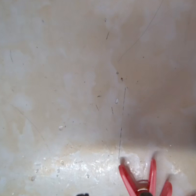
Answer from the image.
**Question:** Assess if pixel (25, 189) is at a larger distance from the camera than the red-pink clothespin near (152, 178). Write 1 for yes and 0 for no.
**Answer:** 1

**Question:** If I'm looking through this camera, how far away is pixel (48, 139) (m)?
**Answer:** 0.149 m.

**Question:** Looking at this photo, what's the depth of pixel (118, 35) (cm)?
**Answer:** 13.0 cm.

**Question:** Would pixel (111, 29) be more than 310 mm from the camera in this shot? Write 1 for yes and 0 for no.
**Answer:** 0

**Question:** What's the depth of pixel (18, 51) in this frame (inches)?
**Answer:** 5.7 in.

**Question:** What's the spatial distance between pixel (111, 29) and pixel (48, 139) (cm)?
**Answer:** 10.3 cm.

